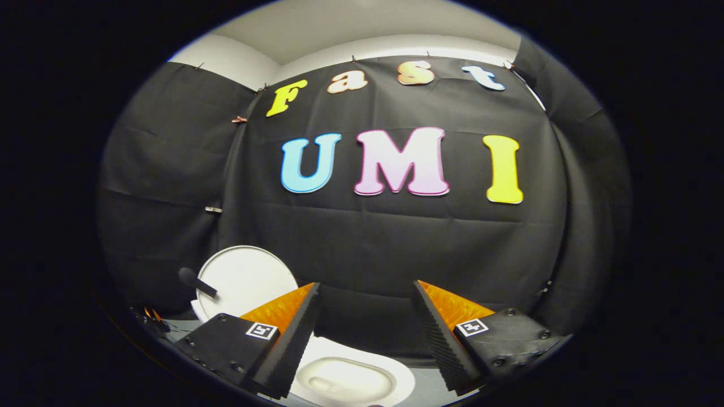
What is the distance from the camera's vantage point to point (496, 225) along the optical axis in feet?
1.756

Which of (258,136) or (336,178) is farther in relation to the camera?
(258,136)

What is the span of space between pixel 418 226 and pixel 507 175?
0.408 m

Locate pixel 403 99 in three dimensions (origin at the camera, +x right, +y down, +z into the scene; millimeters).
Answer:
(162, -589, 701)

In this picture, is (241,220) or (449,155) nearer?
(449,155)

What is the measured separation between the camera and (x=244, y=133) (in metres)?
1.025

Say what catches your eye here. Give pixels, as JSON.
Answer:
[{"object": "black brush handle", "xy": [194, 281]}, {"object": "white toilet lid", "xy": [243, 280]}]

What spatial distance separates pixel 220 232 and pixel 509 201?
58.42 inches

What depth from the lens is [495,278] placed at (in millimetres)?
508

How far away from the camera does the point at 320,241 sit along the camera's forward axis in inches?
29.12

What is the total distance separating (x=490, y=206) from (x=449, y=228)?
17.8cm

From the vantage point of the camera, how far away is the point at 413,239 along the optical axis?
626mm

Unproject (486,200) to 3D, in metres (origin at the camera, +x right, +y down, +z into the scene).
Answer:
(0.416, -0.042, 0.556)

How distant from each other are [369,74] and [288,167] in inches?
30.52

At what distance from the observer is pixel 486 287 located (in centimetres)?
51.4

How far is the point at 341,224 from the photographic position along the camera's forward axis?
71.9 cm

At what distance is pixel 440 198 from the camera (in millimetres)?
613

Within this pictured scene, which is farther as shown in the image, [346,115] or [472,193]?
[346,115]
